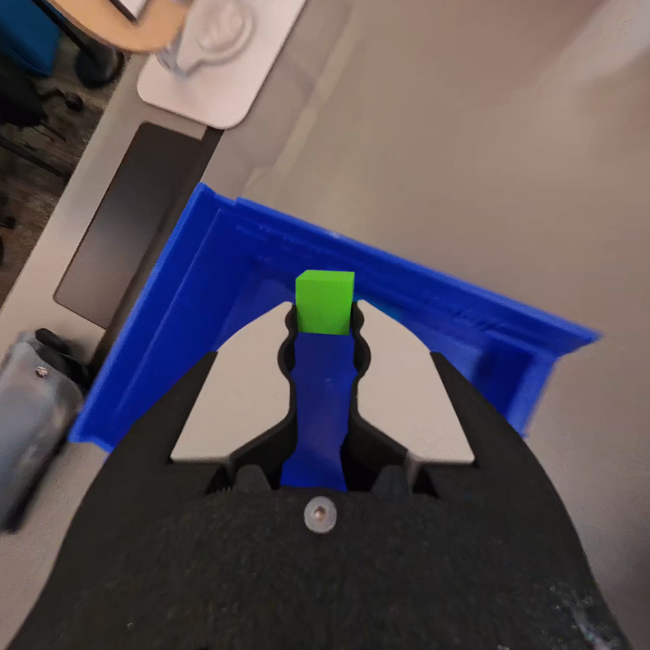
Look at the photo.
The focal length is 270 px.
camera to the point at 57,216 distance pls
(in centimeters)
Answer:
35.6 cm.
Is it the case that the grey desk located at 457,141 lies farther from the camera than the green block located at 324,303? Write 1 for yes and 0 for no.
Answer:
1
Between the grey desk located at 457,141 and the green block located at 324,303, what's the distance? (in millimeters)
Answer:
274 mm.
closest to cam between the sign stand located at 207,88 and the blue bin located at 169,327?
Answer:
The blue bin.
